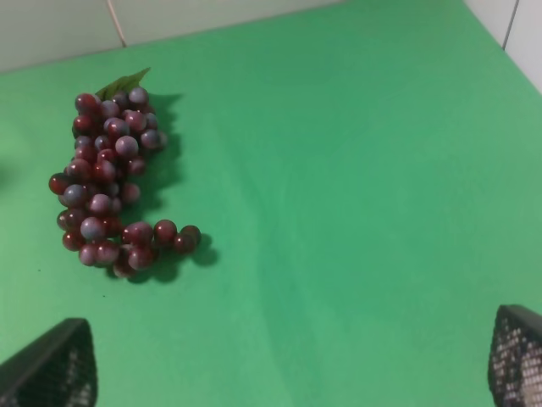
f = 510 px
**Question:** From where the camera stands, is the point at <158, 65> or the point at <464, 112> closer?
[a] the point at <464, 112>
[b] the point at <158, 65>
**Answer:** a

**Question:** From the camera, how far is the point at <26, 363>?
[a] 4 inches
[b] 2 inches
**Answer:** a

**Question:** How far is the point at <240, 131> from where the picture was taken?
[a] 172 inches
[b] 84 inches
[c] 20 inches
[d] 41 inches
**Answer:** c

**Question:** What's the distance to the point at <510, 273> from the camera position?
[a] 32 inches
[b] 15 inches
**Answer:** b

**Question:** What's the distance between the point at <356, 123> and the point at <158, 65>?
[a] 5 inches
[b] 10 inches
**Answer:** b

